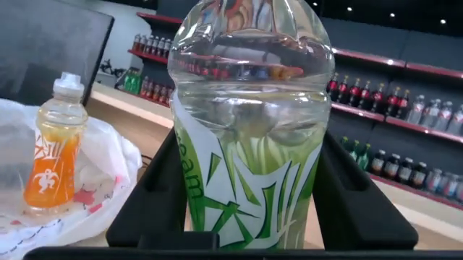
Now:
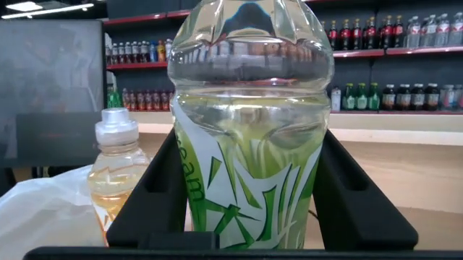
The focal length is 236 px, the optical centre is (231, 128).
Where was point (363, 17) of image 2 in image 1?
[376, 82]
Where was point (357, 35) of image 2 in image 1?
[363, 96]
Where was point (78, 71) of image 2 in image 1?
[83, 47]
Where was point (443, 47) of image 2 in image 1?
[440, 132]
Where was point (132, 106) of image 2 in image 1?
[147, 94]
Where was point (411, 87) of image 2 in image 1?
[402, 159]
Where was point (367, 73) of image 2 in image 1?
[367, 133]
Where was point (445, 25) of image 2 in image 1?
[448, 113]
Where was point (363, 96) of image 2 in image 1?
[354, 152]
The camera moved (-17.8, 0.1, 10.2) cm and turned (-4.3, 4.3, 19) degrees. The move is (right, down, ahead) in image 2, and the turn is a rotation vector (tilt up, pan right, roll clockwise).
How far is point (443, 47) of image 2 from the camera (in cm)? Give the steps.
In image 1: (440, 132)
Lens distortion: small
With the camera's turn undone = (440, 132) rotated by (4.3, -4.3, -19) degrees = (401, 53)
Disparity in x = 401 - 443 = -42 px
Pixels from centre = 401 - 231 = 170 px
Depth = (focal length * move right - pixels from centre * move ahead) / disparity = (236 * (-17.8) - 170 * 10.2) / (-42) = (-4200.8 - 1734) / (-42) = -5934.8 / (-42) = 141.3 cm
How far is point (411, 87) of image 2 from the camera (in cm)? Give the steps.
In image 1: (402, 159)
Lens distortion: small
With the camera's turn undone = (402, 159) rotated by (4.3, -4.3, -19) degrees = (375, 89)
Disparity in x = 375 - 411 = -36 px
Pixels from centre = 375 - 231 = 144 px
Depth = (focal length * move right - pixels from centre * move ahead) / disparity = (236 * (-17.8) - 144 * 10.2) / (-36) = (-4200.8 - 1468.8) / (-36) = -5669.6 / (-36) = 157.5 cm
